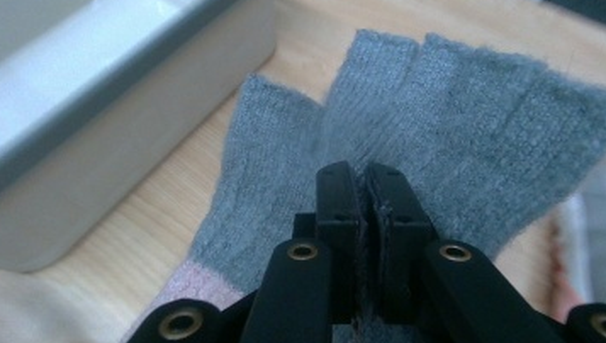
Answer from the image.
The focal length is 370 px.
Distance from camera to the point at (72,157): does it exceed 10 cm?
yes
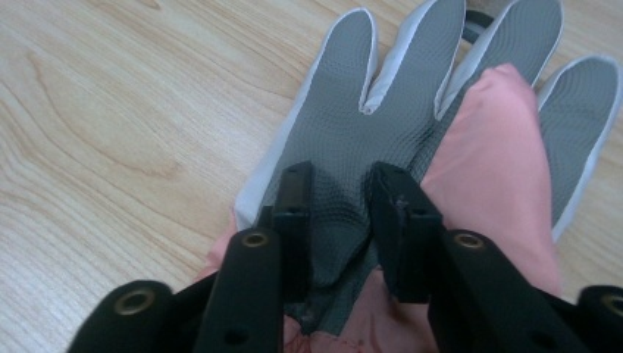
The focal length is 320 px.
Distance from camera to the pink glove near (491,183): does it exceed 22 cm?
no
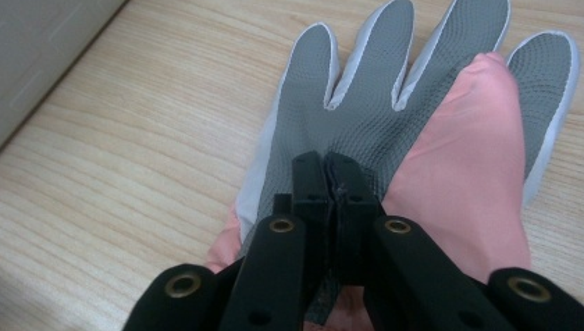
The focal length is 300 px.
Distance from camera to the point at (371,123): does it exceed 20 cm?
no
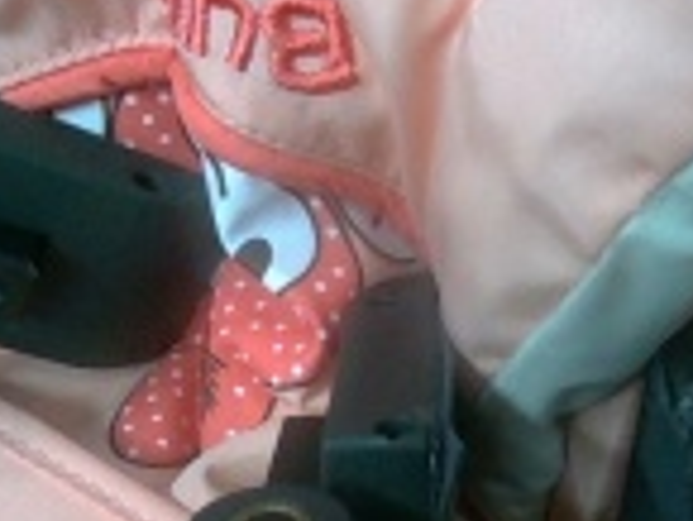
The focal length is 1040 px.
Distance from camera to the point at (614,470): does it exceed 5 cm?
yes
